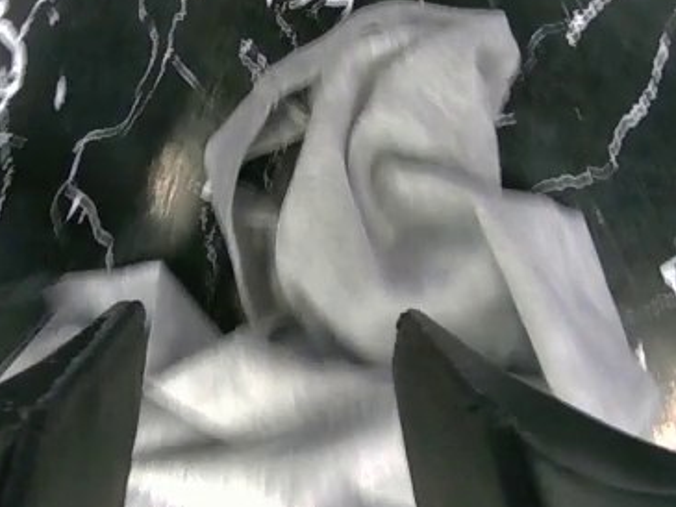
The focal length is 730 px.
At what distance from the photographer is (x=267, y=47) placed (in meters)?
0.252

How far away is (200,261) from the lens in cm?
26.2

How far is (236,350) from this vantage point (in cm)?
21.4

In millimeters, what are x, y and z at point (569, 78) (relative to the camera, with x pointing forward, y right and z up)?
(248, 77, 59)

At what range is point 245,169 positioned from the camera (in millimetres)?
257

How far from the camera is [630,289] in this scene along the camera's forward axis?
0.254 metres

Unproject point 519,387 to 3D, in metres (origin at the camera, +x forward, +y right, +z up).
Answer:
(0.103, 0.025, -0.018)

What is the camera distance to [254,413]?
8.20 inches

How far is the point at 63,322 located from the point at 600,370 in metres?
0.178

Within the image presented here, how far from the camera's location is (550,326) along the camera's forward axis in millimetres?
188

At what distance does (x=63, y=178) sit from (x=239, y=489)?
0.131 m

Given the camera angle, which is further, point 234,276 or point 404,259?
point 234,276

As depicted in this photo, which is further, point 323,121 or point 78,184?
point 78,184

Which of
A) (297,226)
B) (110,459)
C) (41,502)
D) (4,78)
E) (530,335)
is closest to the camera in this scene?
(41,502)

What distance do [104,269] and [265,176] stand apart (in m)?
0.070

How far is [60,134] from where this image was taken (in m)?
0.259

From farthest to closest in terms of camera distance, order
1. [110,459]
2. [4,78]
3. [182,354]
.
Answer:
[4,78] > [182,354] > [110,459]

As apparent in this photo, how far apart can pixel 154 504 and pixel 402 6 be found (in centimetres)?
17.7

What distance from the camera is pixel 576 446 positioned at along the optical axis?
81mm

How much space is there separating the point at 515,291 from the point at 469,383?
0.093 meters

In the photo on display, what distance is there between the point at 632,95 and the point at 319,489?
163 mm

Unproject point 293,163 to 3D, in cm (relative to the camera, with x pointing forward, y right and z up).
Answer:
(25.6, -1.6, 3.2)

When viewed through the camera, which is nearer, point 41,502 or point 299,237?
point 41,502
